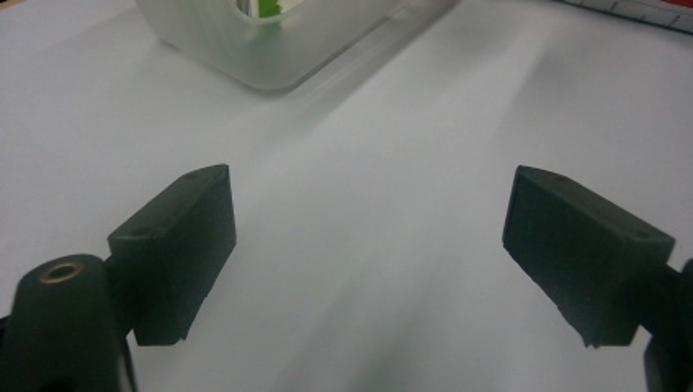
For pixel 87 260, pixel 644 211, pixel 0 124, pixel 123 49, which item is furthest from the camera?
pixel 123 49

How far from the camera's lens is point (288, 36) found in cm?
19.2

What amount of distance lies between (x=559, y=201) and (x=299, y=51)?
171mm

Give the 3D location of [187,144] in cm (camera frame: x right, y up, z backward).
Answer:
(-8.9, 2.9, -19.7)

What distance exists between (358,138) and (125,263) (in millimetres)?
147

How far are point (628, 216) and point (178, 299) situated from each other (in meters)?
0.09

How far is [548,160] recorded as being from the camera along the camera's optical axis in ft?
0.62

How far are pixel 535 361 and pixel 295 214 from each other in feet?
0.38

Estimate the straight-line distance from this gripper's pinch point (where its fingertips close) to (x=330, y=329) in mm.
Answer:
64

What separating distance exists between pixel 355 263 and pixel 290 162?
6.8cm

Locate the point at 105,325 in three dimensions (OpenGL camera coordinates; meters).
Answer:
(-0.037, -0.020, -0.054)

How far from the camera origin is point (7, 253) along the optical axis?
156mm

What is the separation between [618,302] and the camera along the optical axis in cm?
6.5

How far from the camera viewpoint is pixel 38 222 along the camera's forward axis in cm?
16.6

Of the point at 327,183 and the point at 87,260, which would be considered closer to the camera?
the point at 87,260

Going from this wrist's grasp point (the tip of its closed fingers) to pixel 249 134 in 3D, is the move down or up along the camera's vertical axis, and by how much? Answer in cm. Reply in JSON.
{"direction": "up", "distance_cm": 3.0}

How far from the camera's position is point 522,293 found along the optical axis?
0.14 metres

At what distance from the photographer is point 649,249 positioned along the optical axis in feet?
0.20

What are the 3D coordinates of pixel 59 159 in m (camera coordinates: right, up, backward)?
(-0.155, 0.020, -0.190)

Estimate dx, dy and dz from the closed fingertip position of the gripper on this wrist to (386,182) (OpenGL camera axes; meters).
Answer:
(0.016, 0.003, -0.073)

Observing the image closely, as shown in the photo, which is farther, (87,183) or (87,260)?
(87,183)

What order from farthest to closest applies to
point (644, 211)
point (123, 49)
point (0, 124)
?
point (123, 49)
point (0, 124)
point (644, 211)

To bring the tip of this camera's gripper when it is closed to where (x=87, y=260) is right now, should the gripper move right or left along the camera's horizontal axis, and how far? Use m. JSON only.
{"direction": "left", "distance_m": 0.055}

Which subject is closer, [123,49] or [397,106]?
[397,106]

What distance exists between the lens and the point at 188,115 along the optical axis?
0.694 feet

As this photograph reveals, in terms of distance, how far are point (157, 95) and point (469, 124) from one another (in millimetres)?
193

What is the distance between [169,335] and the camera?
0.240 ft
